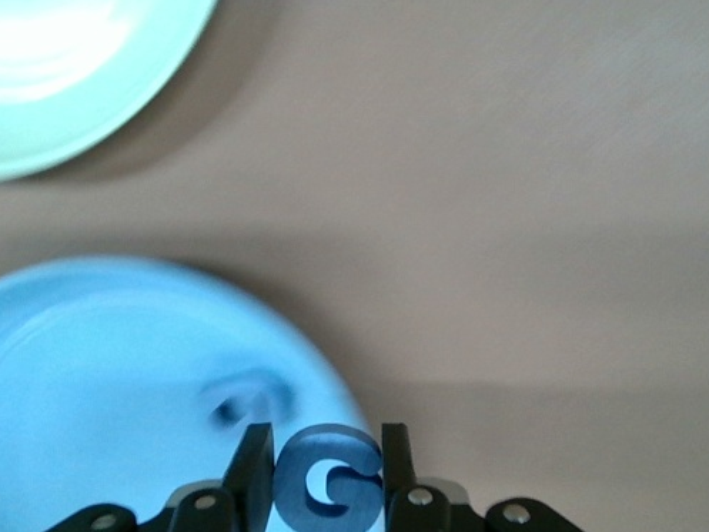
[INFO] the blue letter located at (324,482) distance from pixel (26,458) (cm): 15
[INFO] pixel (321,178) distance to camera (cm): 21
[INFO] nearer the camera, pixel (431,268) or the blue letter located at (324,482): blue letter located at (324,482)
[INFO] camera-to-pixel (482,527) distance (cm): 11
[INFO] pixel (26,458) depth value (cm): 23
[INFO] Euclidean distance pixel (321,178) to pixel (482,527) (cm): 14
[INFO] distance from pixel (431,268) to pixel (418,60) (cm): 8
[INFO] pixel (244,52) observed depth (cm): 21
